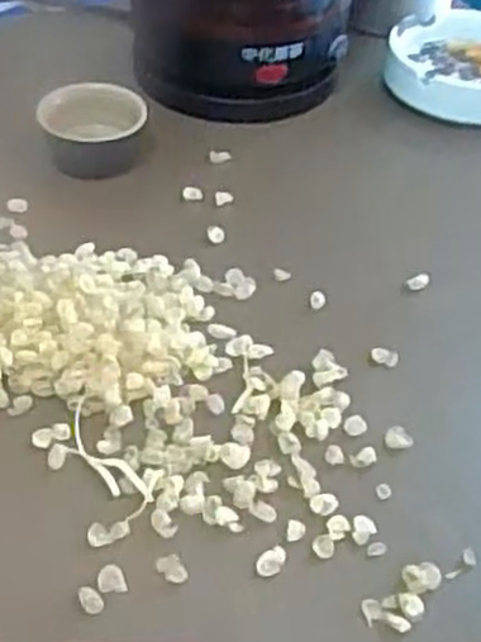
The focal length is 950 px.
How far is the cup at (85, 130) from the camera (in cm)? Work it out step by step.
Edges: (35, 116), (148, 116)
Actual size ~ 6.3 cm
Apparent size = 148 - 35 = 113 px
Depth = focal length * actual size / apparent size = 950 * 6.3 / 113 = 53.0 cm
